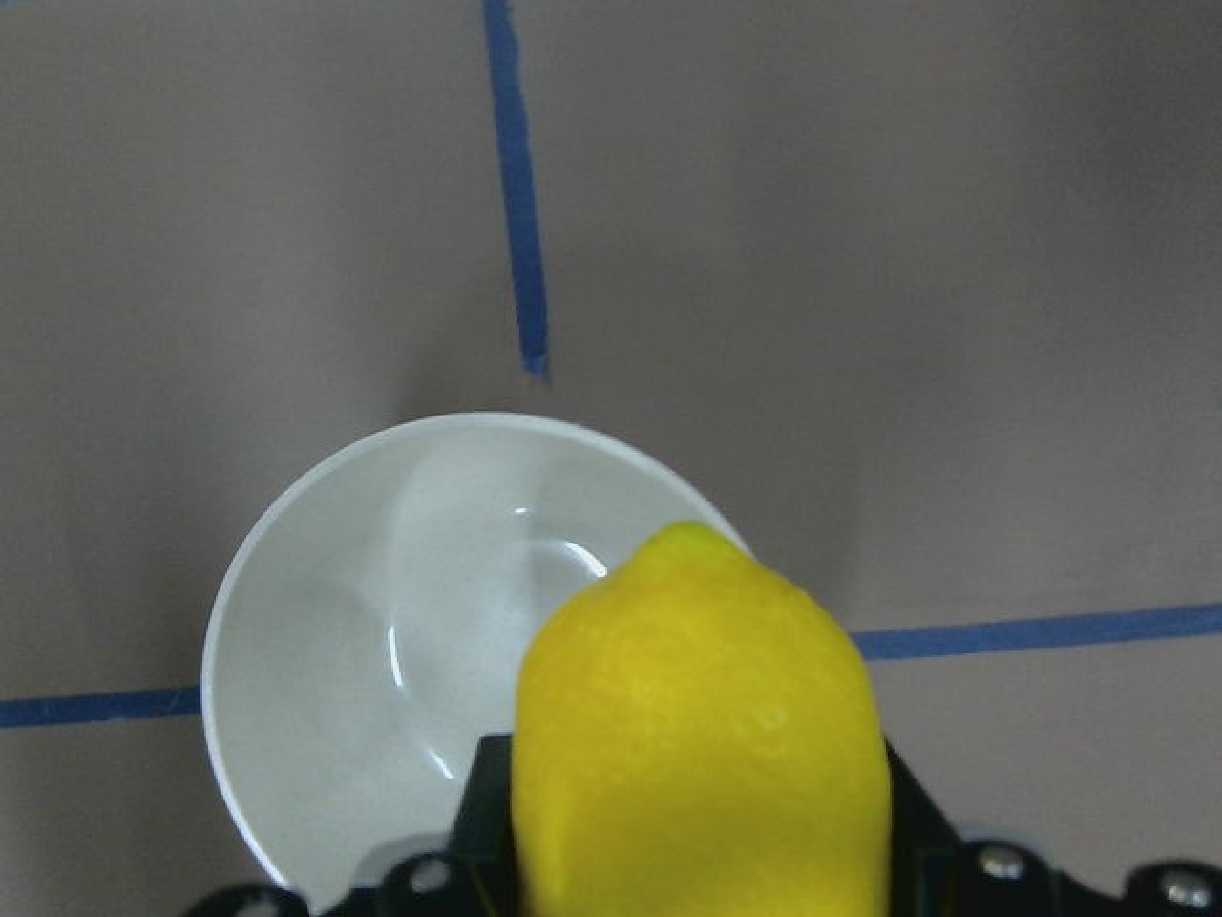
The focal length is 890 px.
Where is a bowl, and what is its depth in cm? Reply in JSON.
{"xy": [384, 600], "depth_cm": 28.5}
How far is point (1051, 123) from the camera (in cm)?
26.4
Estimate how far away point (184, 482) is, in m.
0.30
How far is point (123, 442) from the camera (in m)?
0.30
